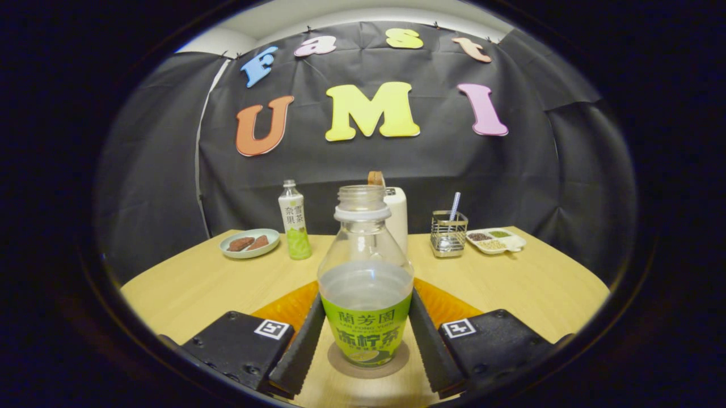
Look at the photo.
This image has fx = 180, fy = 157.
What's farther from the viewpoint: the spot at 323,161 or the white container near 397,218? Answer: the spot at 323,161
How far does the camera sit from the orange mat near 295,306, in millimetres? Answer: 93 mm
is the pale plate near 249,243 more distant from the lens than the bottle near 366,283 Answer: yep
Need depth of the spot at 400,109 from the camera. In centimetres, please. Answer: 57.6 cm
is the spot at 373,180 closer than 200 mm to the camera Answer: nope
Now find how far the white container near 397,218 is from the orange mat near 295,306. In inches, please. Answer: 9.8 in
